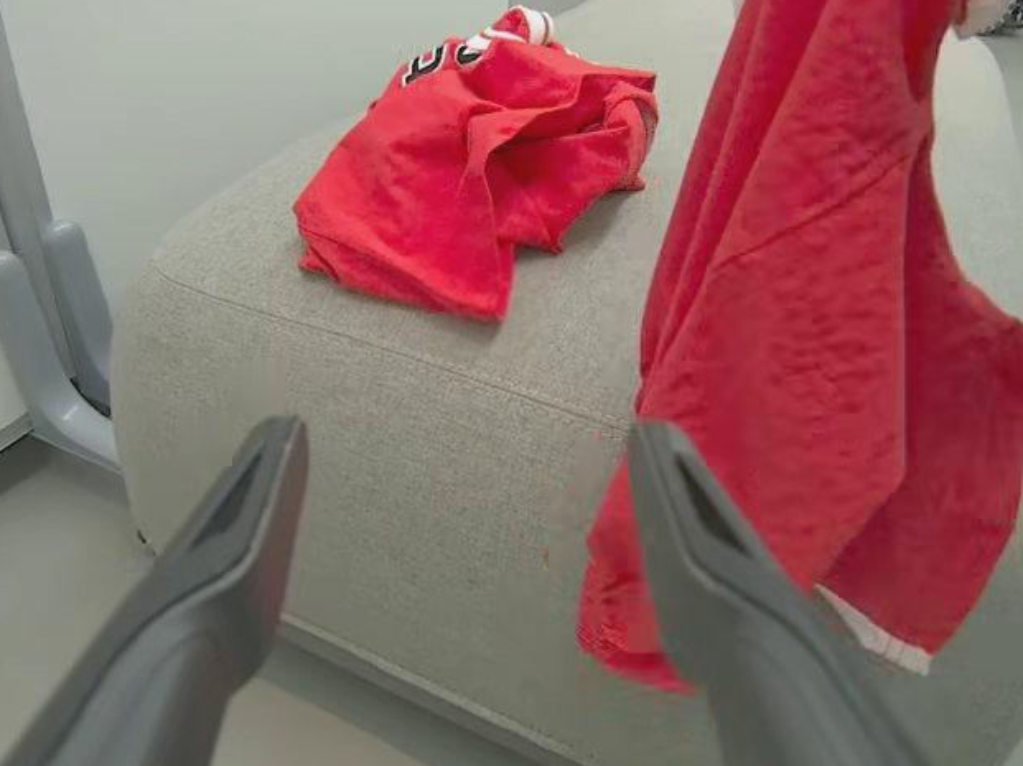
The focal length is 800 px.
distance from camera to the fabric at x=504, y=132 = 0.398m
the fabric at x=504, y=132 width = 0.177m
